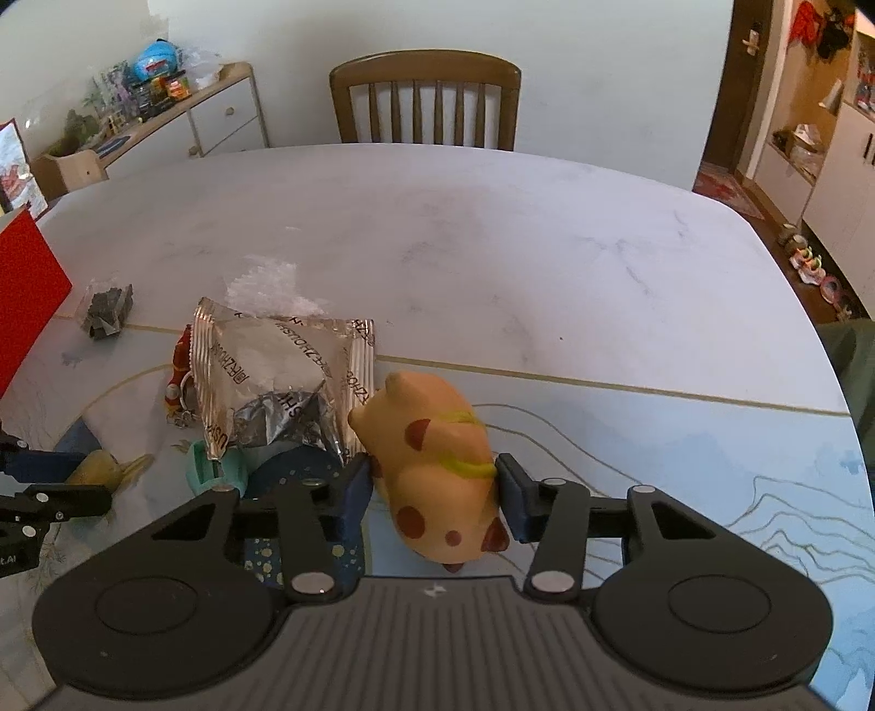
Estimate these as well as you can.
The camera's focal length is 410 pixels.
is the orange spotted animal toy thinner than 90 millimetres across
Answer yes or no.
Yes.
Find a wooden chair and give the pixel.
<426, 68>
Locate the silver foil snack packet with one point.
<279, 377>
